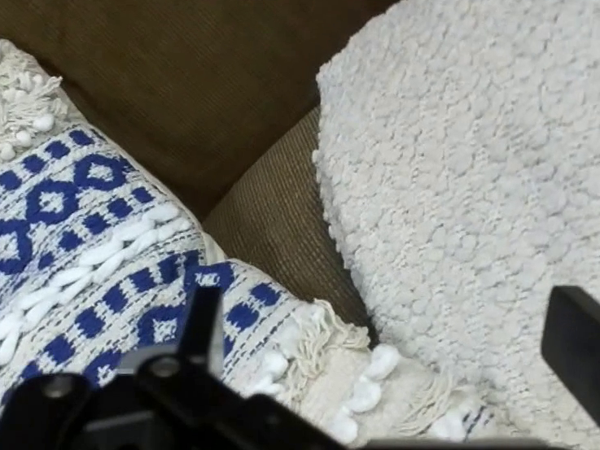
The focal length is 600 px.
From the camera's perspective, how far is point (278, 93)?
572 millimetres

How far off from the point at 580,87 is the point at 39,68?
377mm

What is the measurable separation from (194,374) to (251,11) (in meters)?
0.479

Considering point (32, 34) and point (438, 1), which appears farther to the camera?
point (32, 34)

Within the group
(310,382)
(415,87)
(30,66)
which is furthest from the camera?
(30,66)

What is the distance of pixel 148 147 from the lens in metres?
0.547

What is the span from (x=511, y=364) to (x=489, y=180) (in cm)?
10.2

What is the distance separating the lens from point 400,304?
349mm

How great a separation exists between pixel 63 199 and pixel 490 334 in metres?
0.282

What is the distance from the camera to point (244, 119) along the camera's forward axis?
1.867 feet

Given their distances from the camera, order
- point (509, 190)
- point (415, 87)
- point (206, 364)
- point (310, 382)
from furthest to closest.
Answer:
point (415, 87)
point (509, 190)
point (310, 382)
point (206, 364)

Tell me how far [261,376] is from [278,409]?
0.209 m

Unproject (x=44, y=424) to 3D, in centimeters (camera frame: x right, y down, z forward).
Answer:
(-4.2, 3.3, 9.5)

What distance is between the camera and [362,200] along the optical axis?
15.38 inches

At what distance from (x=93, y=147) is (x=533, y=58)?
0.974ft

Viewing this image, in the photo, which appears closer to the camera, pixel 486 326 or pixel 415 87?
pixel 486 326

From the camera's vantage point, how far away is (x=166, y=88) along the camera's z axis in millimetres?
533

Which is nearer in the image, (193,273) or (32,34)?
(193,273)

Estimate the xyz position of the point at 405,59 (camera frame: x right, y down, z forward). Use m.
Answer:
(0.071, -0.112, 0.415)

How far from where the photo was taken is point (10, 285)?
1.242ft

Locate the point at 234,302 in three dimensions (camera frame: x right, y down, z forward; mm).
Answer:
(-38, 44, 335)

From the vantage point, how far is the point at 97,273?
1.198ft

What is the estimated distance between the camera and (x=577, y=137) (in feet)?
1.029
